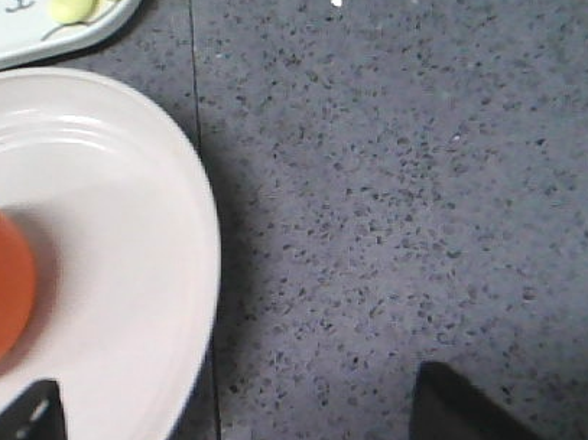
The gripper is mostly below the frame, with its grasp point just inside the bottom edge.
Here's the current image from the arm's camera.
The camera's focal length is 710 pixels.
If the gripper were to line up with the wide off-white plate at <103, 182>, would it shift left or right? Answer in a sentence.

The wide off-white plate at <103, 182> is positioned to the gripper's left.

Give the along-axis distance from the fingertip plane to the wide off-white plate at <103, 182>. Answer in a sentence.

The gripper's remaining advance to be level with the wide off-white plate at <103, 182> is 6.9 inches.

